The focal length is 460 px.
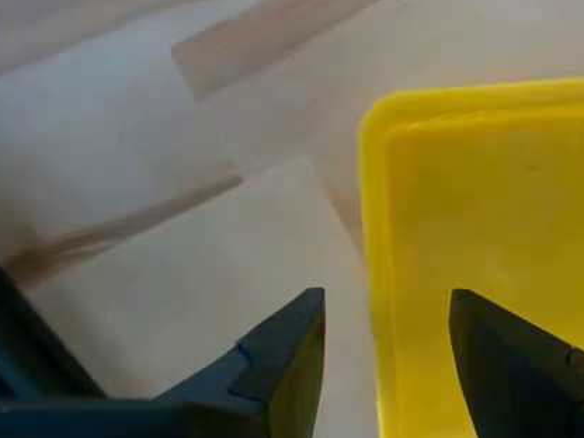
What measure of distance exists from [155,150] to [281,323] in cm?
9.6

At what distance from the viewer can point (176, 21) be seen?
0.477ft

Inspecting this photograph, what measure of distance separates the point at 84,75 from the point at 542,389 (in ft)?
0.497

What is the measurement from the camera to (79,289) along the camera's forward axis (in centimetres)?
17.5

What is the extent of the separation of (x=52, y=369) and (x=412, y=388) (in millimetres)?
134

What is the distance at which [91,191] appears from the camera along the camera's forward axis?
0.535 ft

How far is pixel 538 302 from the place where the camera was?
15.8 centimetres

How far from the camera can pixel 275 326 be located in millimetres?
82

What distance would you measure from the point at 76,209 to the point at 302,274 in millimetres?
80

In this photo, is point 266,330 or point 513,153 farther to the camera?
point 513,153

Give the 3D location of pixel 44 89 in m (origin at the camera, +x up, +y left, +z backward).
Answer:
(0.040, 0.076, -0.153)

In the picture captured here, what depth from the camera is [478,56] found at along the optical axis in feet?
0.471

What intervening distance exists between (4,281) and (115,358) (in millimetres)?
47

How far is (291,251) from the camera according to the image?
168 mm

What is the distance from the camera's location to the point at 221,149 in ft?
0.515

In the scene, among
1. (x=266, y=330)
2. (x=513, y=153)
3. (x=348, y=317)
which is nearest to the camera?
(x=266, y=330)

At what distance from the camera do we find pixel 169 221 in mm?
166

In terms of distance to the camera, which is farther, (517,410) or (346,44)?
(346,44)

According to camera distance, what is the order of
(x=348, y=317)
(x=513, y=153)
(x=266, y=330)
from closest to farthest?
(x=266, y=330), (x=513, y=153), (x=348, y=317)

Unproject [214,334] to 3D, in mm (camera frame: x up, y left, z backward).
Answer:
(-45, 29, -180)

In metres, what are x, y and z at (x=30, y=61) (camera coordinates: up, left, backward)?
(0.048, 0.079, -0.151)

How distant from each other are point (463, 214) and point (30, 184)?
0.145m
